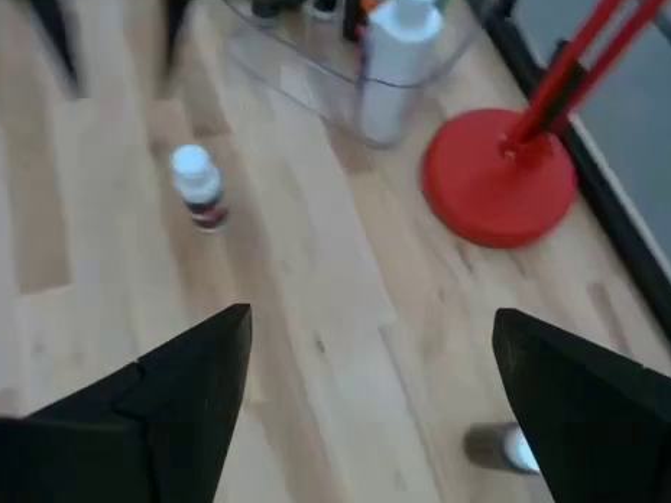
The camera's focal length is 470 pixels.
Suppose a light puff of air blows the white cap at pixel (409, 9) slightly toward the camera's left. Do the white cap at pixel (409, 9) and the bottle at pixel (197, 177) end up further apart or closer together?
Options: closer together | further apart
closer together
Which sits closer to the frame's right border: the bottle at pixel (197, 177) or the white cap at pixel (409, 9)?
Options: the white cap | the bottle
the white cap
